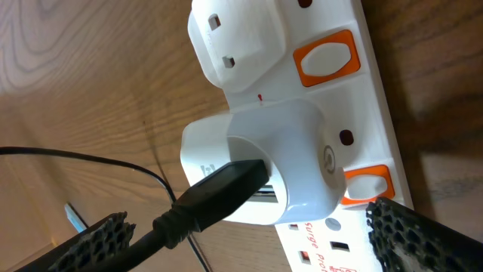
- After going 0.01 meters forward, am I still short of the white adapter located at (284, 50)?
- Yes
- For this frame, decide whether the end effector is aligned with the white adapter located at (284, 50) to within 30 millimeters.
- No
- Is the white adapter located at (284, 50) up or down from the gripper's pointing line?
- Up
